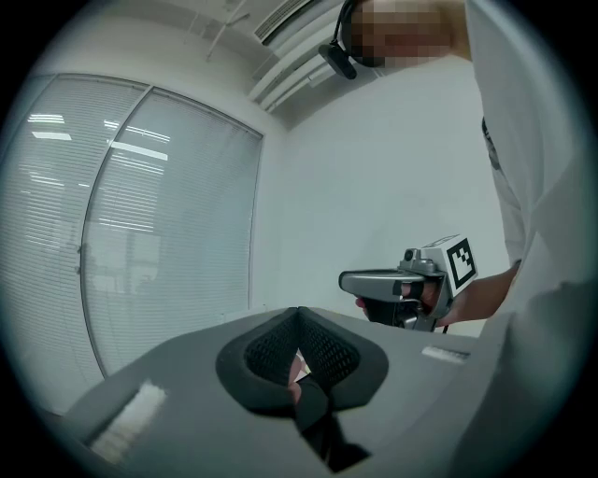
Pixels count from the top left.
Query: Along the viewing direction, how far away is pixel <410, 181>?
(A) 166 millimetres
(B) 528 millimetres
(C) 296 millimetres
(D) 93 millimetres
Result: (B)
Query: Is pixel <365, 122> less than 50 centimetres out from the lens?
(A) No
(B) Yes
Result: (A)
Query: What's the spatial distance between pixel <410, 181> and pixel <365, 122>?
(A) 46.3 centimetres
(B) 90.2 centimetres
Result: (A)
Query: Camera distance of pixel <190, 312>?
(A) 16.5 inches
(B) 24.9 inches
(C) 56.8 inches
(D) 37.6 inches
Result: (B)
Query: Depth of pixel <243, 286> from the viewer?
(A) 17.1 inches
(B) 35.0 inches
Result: (B)
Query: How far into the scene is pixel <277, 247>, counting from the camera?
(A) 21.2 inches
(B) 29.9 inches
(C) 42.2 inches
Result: (C)
